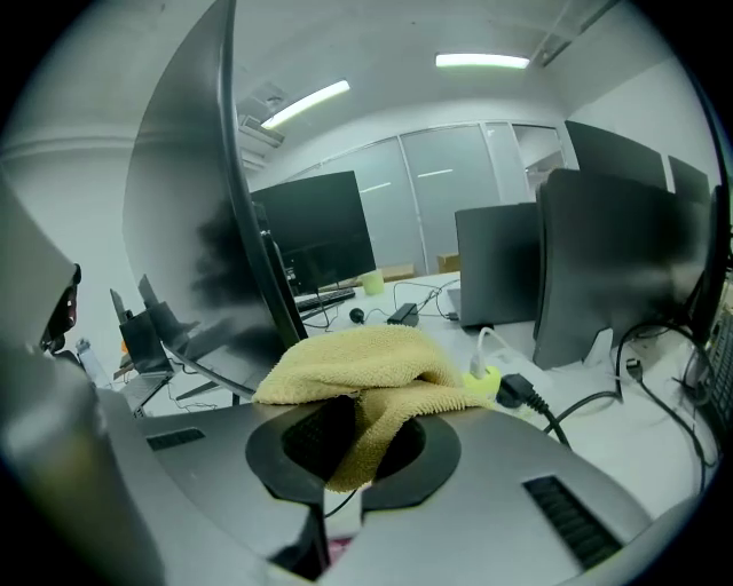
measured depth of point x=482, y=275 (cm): 28
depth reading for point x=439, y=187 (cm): 201
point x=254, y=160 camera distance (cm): 211
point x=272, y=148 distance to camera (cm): 224
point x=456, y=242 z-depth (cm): 220
